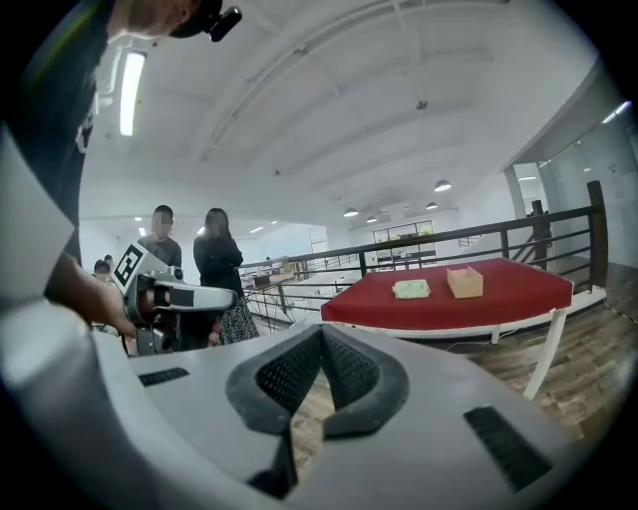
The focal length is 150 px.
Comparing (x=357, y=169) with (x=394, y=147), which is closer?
(x=394, y=147)

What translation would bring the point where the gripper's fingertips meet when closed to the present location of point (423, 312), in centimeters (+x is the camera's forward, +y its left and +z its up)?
(40.5, -42.7, -20.0)

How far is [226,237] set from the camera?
1.27m

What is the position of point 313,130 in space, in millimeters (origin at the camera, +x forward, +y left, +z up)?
(2943, 145, 2782)

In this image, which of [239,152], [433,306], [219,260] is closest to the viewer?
[433,306]

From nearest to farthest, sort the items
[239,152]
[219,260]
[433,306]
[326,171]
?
[433,306], [219,260], [239,152], [326,171]

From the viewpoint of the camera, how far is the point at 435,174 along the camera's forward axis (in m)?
4.87

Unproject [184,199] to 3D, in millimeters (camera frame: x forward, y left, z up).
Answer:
(2564, 2999, 1123)

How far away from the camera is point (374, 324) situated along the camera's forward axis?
24.52 inches

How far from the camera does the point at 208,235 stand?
44.97 inches

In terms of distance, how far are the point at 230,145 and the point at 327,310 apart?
396.2 cm

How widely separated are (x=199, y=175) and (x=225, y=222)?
109.42 inches

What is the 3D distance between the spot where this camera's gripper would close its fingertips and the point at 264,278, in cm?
204.1

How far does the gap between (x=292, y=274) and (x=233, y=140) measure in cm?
321.6

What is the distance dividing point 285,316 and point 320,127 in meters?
3.99

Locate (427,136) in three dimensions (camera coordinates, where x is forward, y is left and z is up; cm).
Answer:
(304.0, -300.4, 317.2)

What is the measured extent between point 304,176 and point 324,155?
1143 mm

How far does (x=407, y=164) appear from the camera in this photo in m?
4.42

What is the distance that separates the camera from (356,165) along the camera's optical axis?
4.53 metres

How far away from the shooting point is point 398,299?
0.65 meters

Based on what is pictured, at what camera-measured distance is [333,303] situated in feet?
2.55

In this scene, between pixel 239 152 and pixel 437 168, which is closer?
pixel 239 152

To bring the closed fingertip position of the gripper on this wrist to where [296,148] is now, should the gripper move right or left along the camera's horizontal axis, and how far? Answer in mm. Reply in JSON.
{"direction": "left", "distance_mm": 602}

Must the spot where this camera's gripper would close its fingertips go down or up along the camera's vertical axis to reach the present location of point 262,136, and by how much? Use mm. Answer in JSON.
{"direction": "up", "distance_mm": 2630}

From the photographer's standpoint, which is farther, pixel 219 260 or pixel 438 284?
pixel 219 260

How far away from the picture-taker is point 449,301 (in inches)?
19.01

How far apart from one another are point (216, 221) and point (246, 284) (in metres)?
0.98
